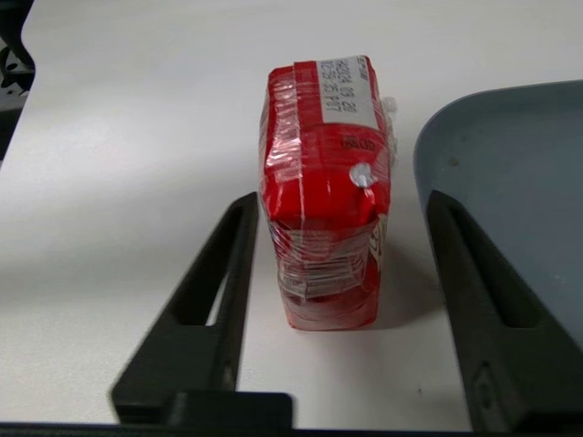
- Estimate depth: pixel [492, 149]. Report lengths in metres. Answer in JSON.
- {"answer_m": 0.181}
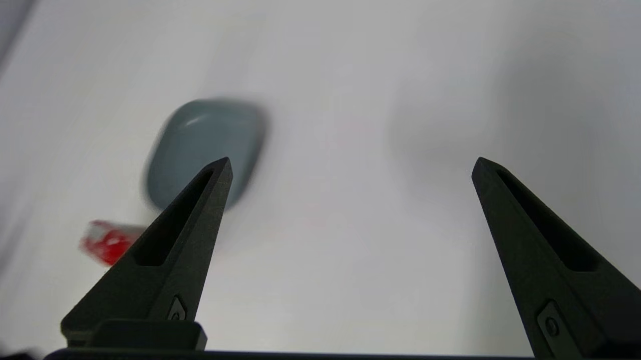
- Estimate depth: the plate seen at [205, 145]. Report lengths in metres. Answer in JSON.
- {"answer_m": 0.391}
